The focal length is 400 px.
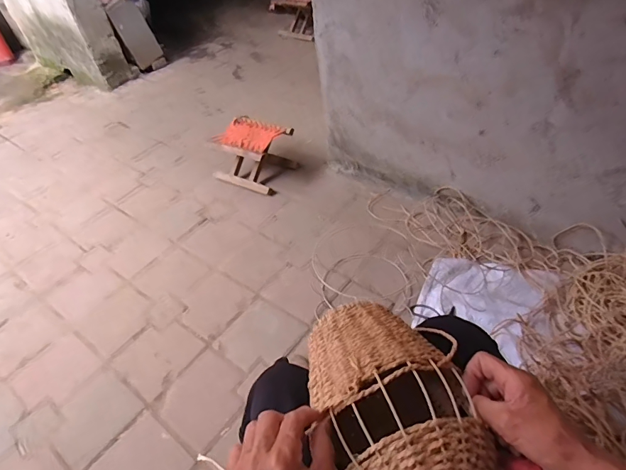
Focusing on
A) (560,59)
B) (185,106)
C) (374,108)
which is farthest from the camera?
(185,106)

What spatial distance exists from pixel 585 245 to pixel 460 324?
865mm

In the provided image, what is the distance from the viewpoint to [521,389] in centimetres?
37.2

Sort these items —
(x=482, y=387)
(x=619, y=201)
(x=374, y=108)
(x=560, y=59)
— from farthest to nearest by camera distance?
(x=374, y=108) > (x=619, y=201) > (x=560, y=59) > (x=482, y=387)

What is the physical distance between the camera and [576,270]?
116.7 centimetres

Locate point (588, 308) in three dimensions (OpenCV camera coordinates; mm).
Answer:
(736, 196, 1071)

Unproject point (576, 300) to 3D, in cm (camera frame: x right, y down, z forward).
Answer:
(72.3, 18.0, 109.9)

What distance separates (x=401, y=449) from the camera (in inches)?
13.52

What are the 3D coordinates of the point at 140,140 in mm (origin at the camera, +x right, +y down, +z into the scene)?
(-867, -475, 2011)

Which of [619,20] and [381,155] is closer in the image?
[619,20]

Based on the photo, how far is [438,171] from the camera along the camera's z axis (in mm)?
1362

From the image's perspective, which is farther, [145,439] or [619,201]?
[619,201]

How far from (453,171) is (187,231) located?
0.956m

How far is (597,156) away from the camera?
3.389ft

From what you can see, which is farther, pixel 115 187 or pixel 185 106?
pixel 185 106

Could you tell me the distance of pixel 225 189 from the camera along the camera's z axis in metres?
1.642

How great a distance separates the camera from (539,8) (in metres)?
0.891

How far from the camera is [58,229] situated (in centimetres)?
157.6

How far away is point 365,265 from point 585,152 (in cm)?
67.6

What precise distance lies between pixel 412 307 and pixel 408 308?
2.9cm

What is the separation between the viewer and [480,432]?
36.9 centimetres

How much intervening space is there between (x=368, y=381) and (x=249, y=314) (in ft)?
2.723

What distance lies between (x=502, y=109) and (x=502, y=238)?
1.305 feet
